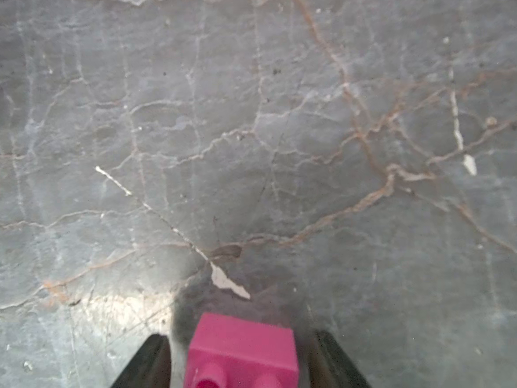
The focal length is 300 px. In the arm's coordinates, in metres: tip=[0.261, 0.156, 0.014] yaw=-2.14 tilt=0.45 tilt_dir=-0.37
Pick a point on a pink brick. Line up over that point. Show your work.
Pink brick: pixel (241, 372)
Spot straight below the gripper: (240, 347)
Error right in the image ~ 0.002 m
Error up in the image ~ 0.001 m
Image right, in the arm's axes = (cos(yaw), sin(yaw)) = (cos(-2.14), sin(-2.14)) = (-0.539, -0.842)
Image up, in the arm's axes = (-sin(yaw), cos(yaw)) = (0.842, -0.539)
Move = error right * image right + error up * image up = 0.002 * (-0.539, -0.842) + 0.001 * (0.842, -0.539) = (0.000, -0.002) m
New position = tip + move = (0.261, 0.156) + (0.000, -0.002) = (0.261, 0.154) m
Distance to move = sqrt(0.000**2 + (-0.002)**2) = 0.002 m
Already lined up (within 0.02 m)? 0.002 < 0.02, so yes
